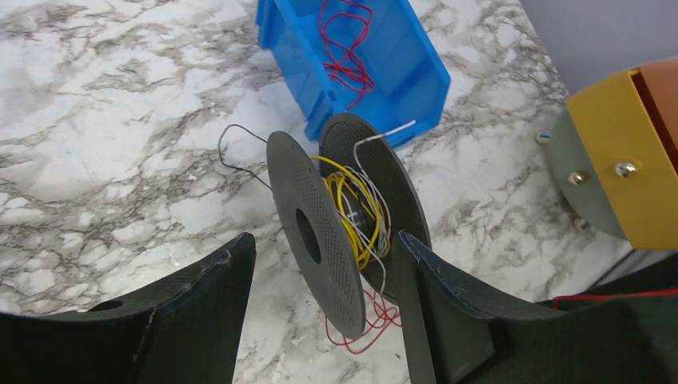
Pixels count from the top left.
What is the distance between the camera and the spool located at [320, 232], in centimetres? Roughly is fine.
I'd estimate 27cm.
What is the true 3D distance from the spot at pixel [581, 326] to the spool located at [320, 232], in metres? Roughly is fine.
That's roughly 0.23m.
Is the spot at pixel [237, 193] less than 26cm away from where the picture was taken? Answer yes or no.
No.
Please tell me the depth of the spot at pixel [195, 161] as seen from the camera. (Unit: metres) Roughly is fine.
Roughly 0.40m.
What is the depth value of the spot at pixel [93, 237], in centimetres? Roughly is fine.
It's 36cm away.
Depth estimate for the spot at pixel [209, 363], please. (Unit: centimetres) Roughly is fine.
9cm or so.
